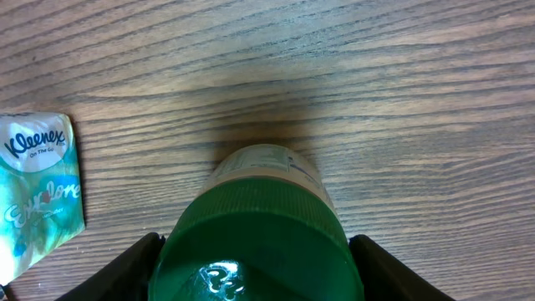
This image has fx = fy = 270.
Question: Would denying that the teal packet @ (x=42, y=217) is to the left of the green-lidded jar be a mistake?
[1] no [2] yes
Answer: 2

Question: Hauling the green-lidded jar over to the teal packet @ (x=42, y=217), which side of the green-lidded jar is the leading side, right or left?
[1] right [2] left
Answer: 2

